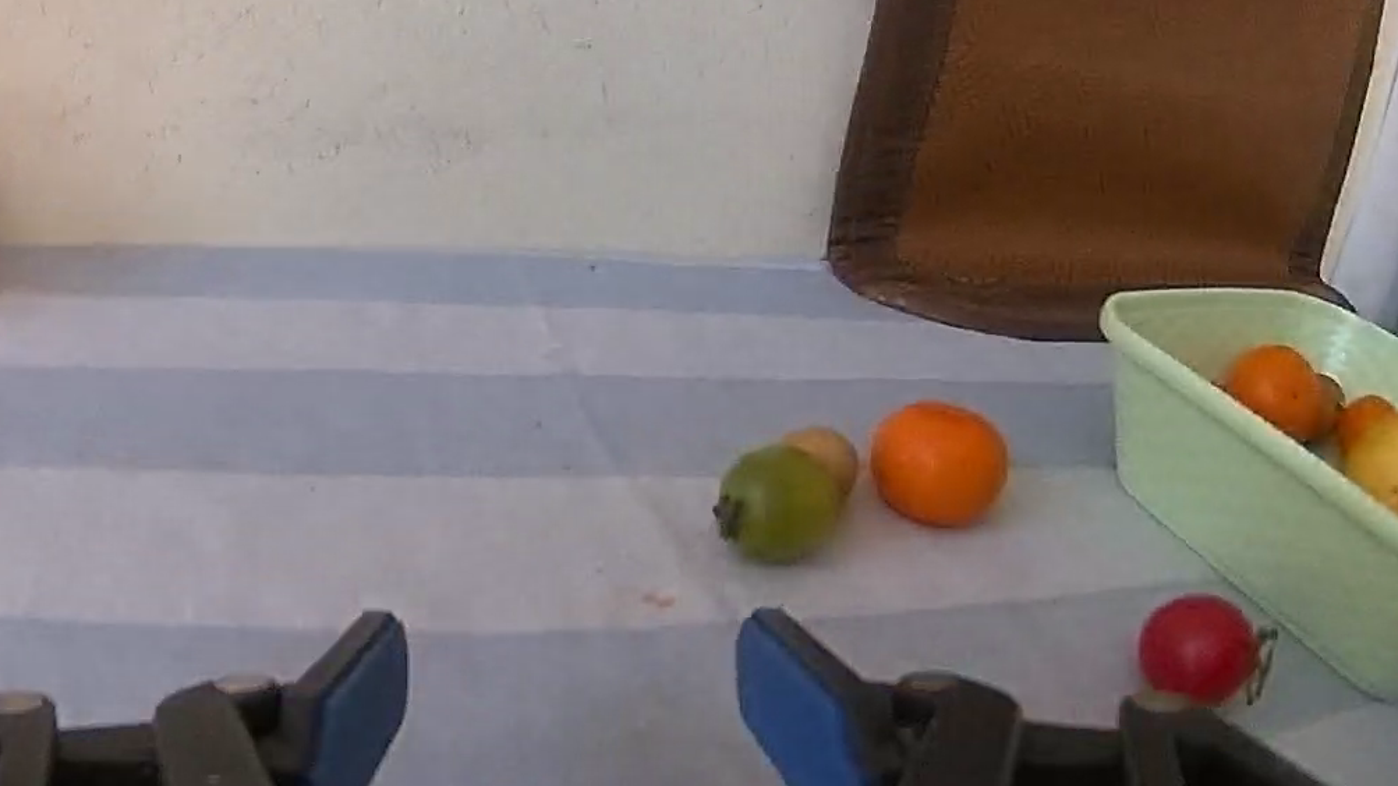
Moving the red tomato located at (1200, 652) over to the green fruit located at (774, 502) requires a horizontal shift in the frame to the left.
If the red tomato located at (1200, 652) were picked up and set down at the small orange fruit located at (937, 457), it would have traveled across the image to the left.
In this shot, the vertical image direction of the red tomato located at (1200, 652) with respect to the green fruit located at (774, 502) is down.
Considering only the image's vertical axis, the way the small orange fruit located at (937, 457) lies from the red tomato located at (1200, 652) is up.
